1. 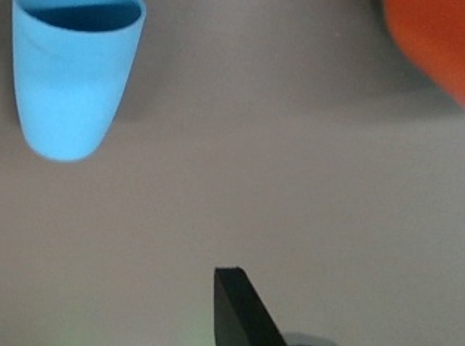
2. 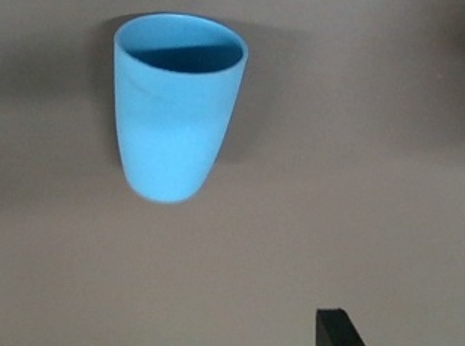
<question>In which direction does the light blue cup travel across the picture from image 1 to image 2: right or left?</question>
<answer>Right</answer>
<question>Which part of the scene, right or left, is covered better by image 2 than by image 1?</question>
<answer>Left</answer>
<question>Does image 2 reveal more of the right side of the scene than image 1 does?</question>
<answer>No</answer>
